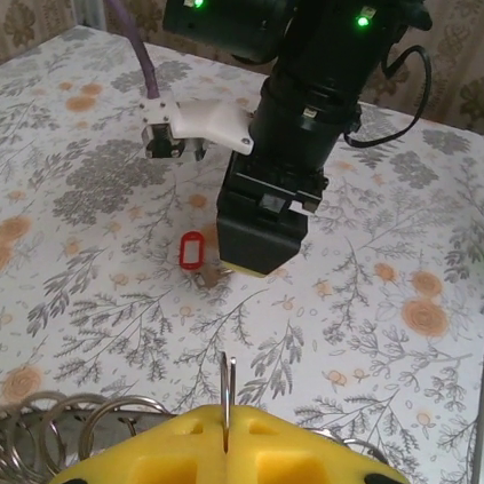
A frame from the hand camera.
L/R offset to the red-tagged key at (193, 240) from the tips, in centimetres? left 2.5 cm
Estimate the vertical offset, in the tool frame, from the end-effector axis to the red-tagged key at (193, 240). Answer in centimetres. down 9.8 cm
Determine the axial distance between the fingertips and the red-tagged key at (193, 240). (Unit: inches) 13.1 in
